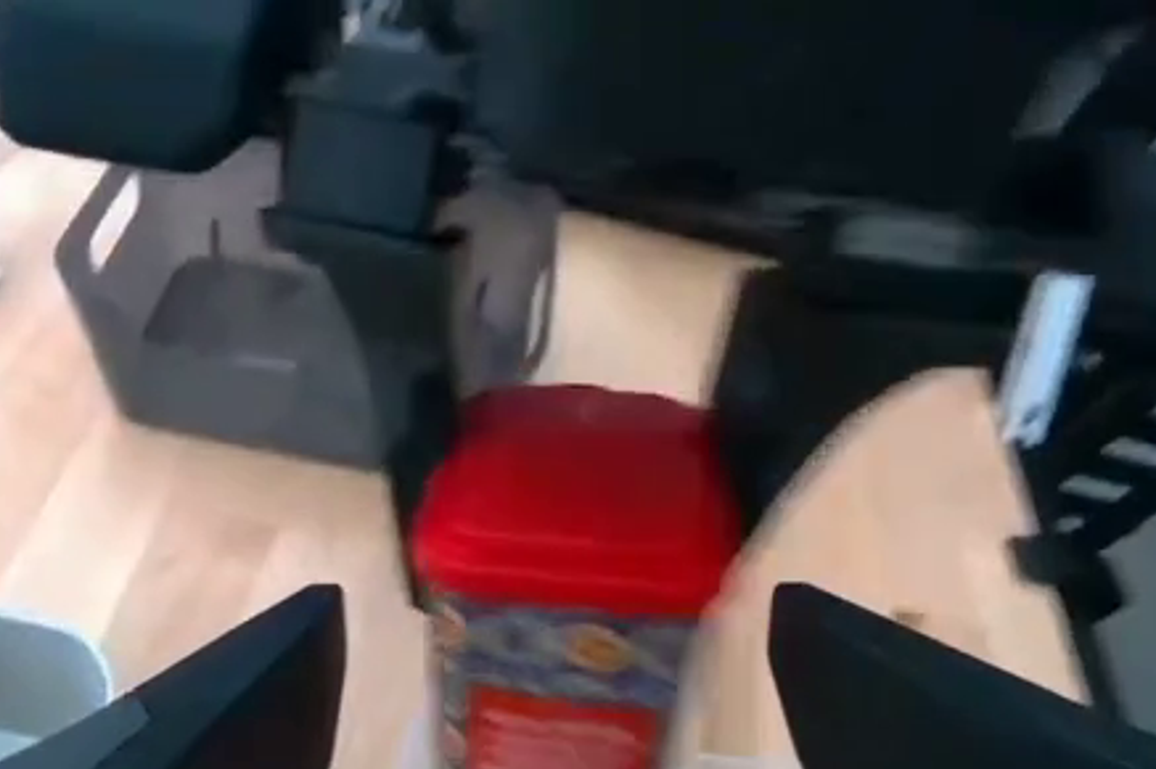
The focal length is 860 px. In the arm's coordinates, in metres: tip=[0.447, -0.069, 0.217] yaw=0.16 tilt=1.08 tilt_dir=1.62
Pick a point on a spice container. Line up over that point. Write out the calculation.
Spice container: at (567, 635)
Going straight down, the gripper lands at: (503, 726)
Error right in the image ≈ 0.006 m
Error up in the image ≈ 0.007 m
Image right, in the arm's axes = (cos(yaw), sin(yaw)) = (cos(0.16), sin(0.16)) = (0.987, 0.159)
Image up, in the arm's axes = (-sin(yaw), cos(yaw)) = (-0.159, 0.987)
Move = error right × image right + error up × image up = 0.006 × (0.987, 0.159) + 0.007 × (-0.159, 0.987) = (0.005, 0.008) m
New position = tip + move = (0.447, -0.069) + (0.005, 0.008) = (0.452, -0.061) m
Distance to move = √(0.005² + 0.008²) = 0.009 m
Lined up before moving (within 0.02 m)? 0.009 < 0.02, so yes
